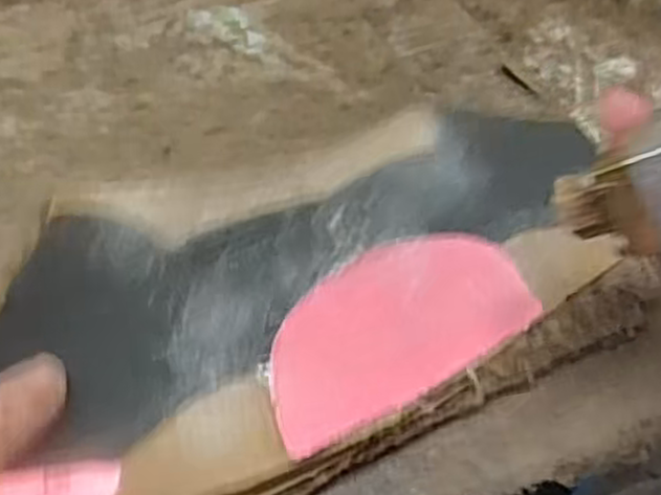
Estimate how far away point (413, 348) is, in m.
0.333
